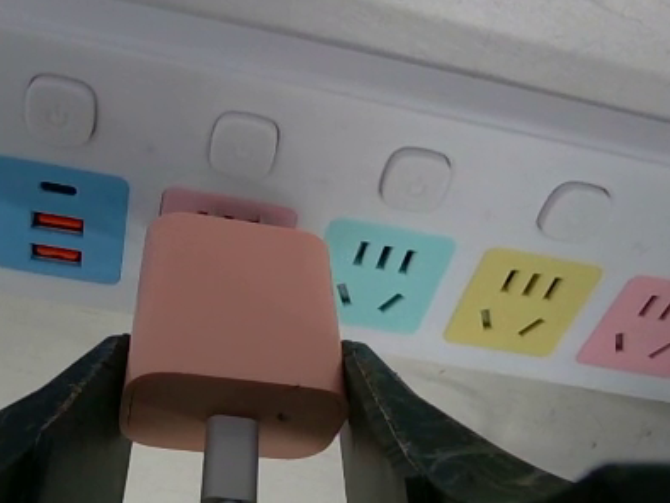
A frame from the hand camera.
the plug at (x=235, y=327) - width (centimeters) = 4.0
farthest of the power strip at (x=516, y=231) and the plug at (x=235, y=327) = power strip
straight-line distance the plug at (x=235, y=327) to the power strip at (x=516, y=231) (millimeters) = 83
